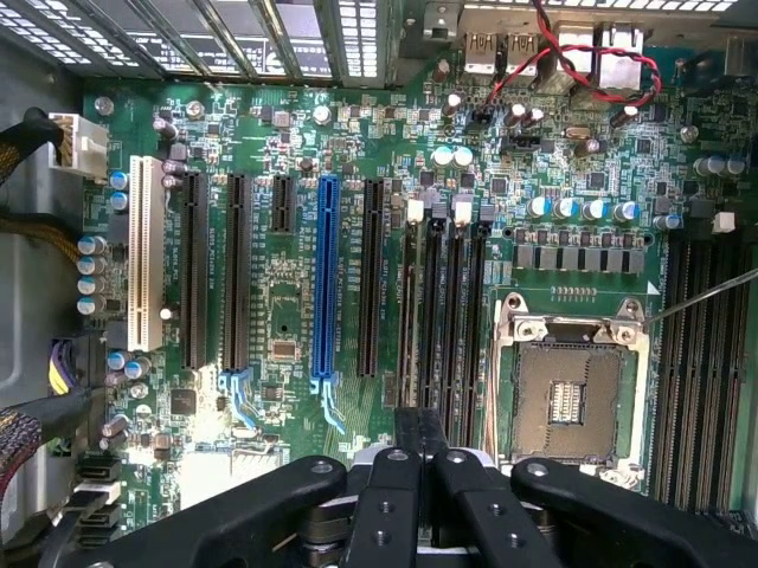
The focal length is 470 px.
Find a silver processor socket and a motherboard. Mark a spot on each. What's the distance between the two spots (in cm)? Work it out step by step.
Silver processor socket: pixel (572, 385), depth ~ 22.0 cm
Motherboard: pixel (274, 318), depth ~ 21.8 cm
Offset across the image ~ 14.4 cm
Depth offset = 22.0 - 21.8 = 0.2 cm
Distance = sqrt(offset across the image**2 + depth offset**2) = sqrt(14.4**2 + 0.2**2) = 14.4 cm
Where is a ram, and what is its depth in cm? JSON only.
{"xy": [410, 322], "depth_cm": 21.6}
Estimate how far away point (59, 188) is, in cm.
20.4
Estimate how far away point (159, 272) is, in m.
0.209
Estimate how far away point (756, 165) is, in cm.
21.5
